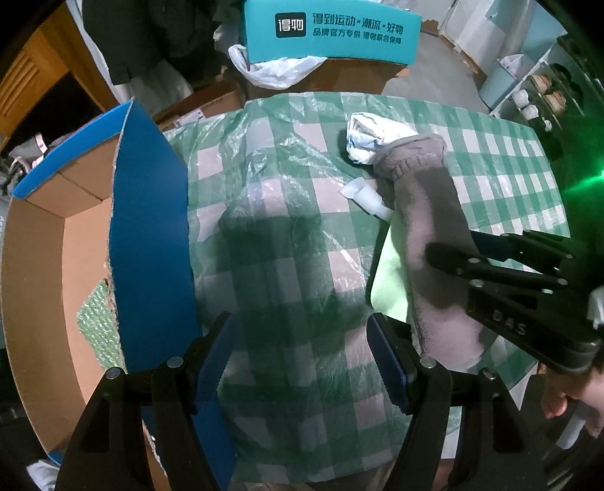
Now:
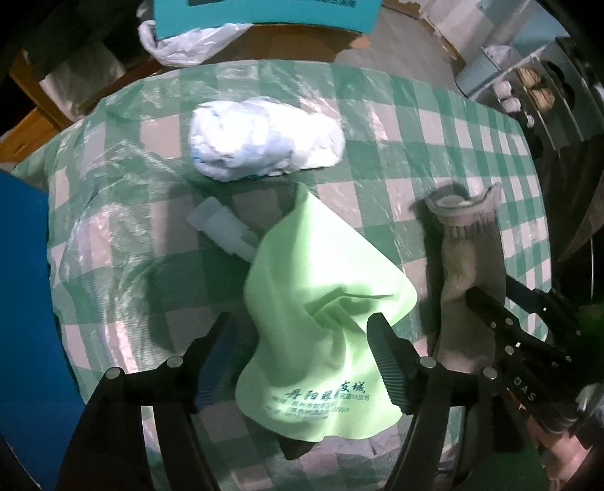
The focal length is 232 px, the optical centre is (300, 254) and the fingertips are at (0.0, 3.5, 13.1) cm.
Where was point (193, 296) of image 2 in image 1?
[347, 241]
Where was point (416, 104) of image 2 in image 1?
[460, 125]
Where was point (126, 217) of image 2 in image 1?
[296, 185]
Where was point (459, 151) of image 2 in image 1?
[490, 156]
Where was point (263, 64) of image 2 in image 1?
[368, 96]
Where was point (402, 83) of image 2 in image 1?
[449, 110]
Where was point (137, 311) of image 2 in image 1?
[307, 250]
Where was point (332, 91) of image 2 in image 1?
[411, 118]
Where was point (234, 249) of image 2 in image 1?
[376, 211]
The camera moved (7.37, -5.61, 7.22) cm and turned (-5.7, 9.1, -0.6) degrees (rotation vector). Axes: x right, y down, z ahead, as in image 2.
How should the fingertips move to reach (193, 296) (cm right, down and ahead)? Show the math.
Match in image 1: (347, 241)
Lens distortion: too large to triangulate
Estimated depth ≈ 12.7 cm
Right of the camera ≈ -6.4 cm
Down from the camera ≈ 2.5 cm
From the fingertips = (right, down, depth) − fingertips = (-6.4, 2.5, 12.7) − (0.0, 3.5, 13.1) = (-6.4, -1.0, -0.4) cm
If I closed now, would that point be between the fingertips? no
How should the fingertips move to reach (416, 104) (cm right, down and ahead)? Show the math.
Match in image 1: (460, 125)
Lens distortion: too large to triangulate
Estimated depth ≈ 16.6 cm
Right of the camera ≈ 11.1 cm
Down from the camera ≈ -14.3 cm
From the fingertips = (right, down, depth) − fingertips = (11.1, -14.3, 16.6) − (0.0, 3.5, 13.1) = (11.1, -17.8, 3.5) cm
If I closed now, would that point be between the fingertips? no
